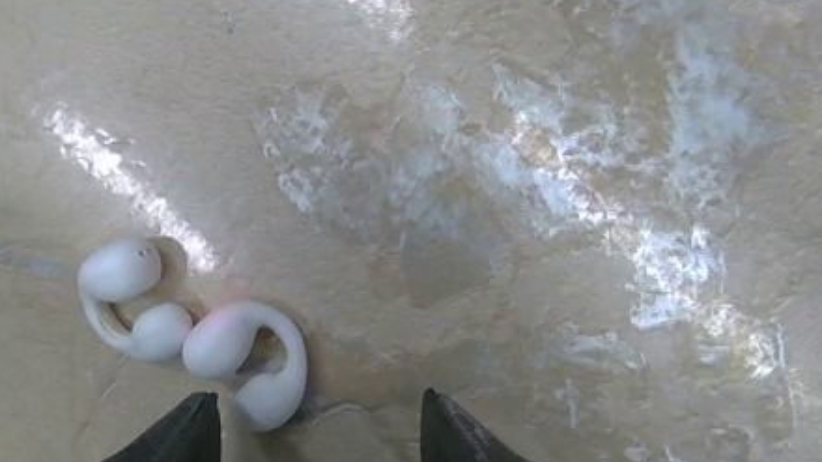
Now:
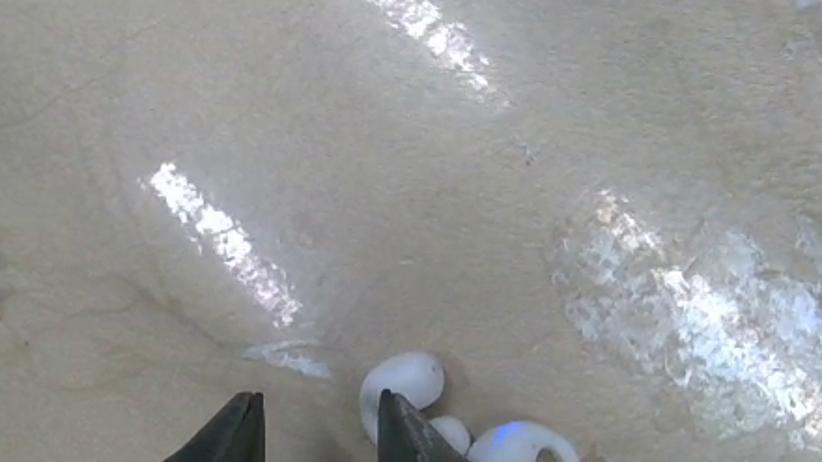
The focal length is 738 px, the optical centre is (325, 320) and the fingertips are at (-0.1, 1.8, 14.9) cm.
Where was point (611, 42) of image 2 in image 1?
out of view
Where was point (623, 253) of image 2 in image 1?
[330, 118]
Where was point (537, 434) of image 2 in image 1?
[257, 313]
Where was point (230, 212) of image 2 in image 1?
out of view
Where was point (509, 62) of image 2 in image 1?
out of view
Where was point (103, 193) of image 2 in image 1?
out of view
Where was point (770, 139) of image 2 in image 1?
out of view
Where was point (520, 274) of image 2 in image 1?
[232, 149]
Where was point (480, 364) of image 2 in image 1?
[200, 247]
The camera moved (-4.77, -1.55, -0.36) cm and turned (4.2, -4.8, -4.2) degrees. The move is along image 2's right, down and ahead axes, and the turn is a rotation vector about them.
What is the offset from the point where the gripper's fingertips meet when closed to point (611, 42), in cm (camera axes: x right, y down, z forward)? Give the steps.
In image 1: out of view, so can't triangulate
Estimated depth ≈ 15.7 cm
Right of the camera = (x − centre x) × depth / focal length = (611 − 325) × 15.7 / 738 = 6.1 cm
Down from the camera = (y − centre y) × depth / focal length = (42 − 320) × 15.7 / 738 = -5.9 cm
From the fingertips = (right, down, depth) − fingertips = (6.1, -5.9, 15.7) − (-0.1, 1.8, 14.9) = (6.2, -7.7, 0.8) cm
Between the fingers? no
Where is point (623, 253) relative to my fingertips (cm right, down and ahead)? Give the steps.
In image 1: (330, 118)
Lens distortion: small
With the camera's turn undone = (330, 118) rotated by (-4.2, 4.8, 4.2) degrees = (404, 177)
Shift in x = 404 − 623 = -219 px
Pixels from centre = 404 − 325 = 79 px
Depth = (focal length × move right − pixels from centre × move ahead) / shift = (738 × (-4.77) − 79 × (-0.36)) / (-219) = (-3520.26 − (-28.44)) / (-219) = -3491.82 / (-219) = 15.9 cm
Right of the camera = (x − centre x) × depth / focal length = (623 − 325) × 15.9 / 738 = 6.4 cm
Down from the camera = (y − centre y) × depth / focal length = (253 − 320) × 15.9 / 738 = -1.4 cm
From the fingertips = (right, down, depth) − fingertips = (6.4, -1.4, 15.9) − (-0.1, 1.8, 14.9) = (6.5, -3.2, 1.0) cm
Between the fingers? no
